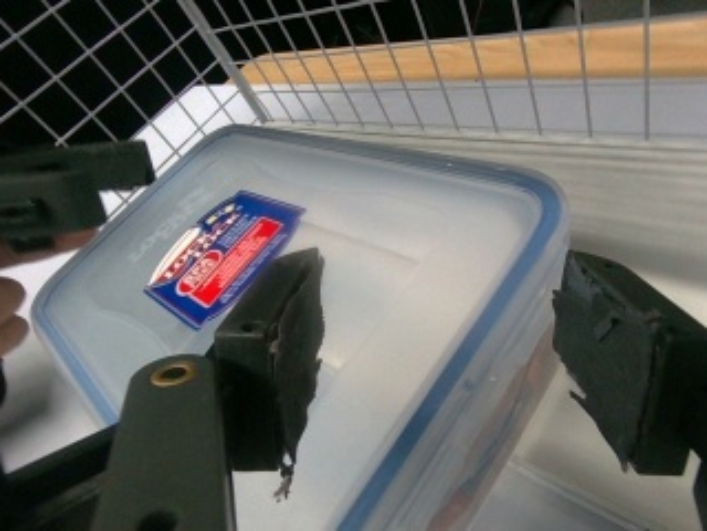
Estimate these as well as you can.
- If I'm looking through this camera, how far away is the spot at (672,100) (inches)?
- The camera is 9.0 in from the spot at (672,100).
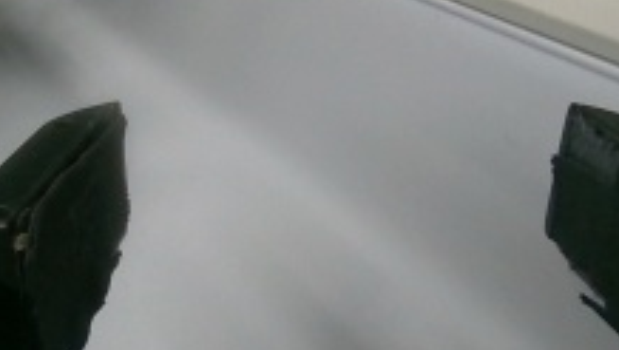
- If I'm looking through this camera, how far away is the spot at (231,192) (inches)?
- The camera is 7.9 in from the spot at (231,192).
